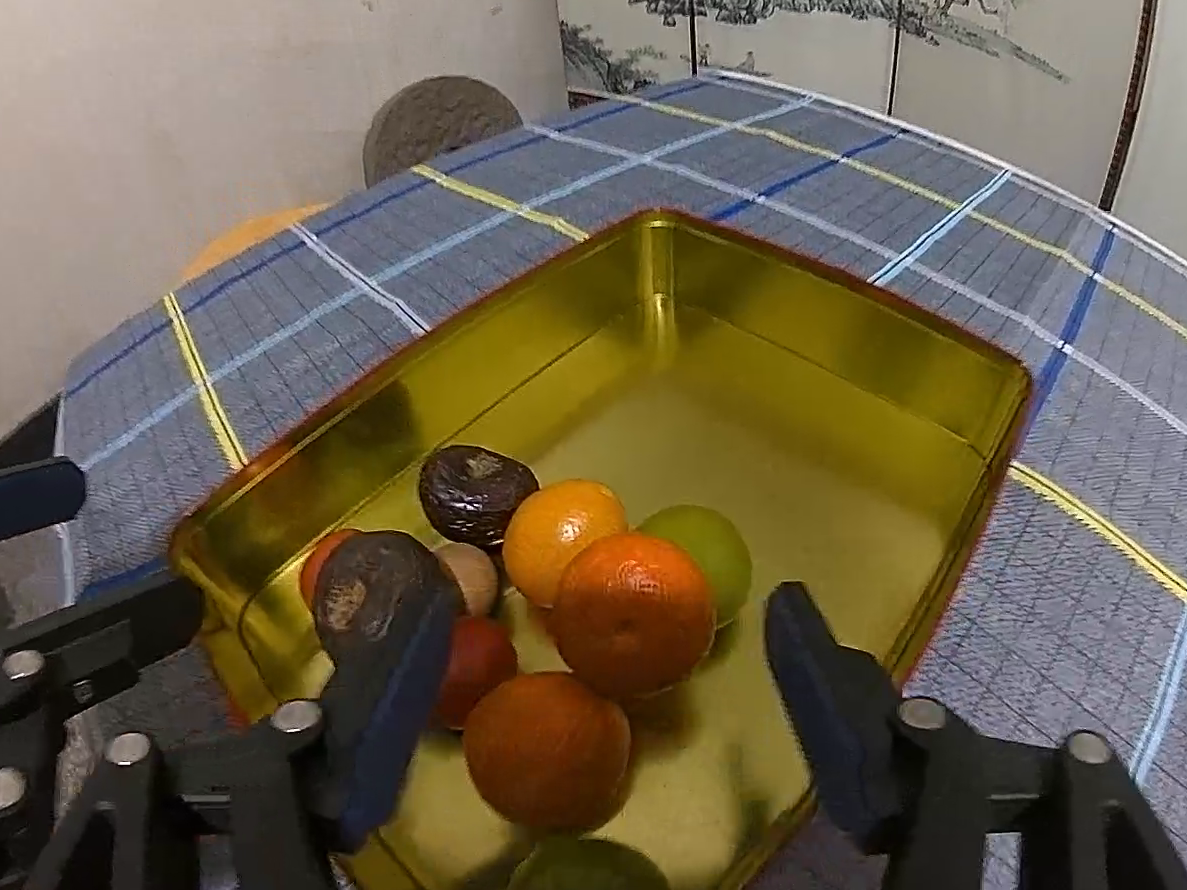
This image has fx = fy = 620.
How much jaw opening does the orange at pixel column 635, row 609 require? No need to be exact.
4 cm
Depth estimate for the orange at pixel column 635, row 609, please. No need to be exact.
13 cm
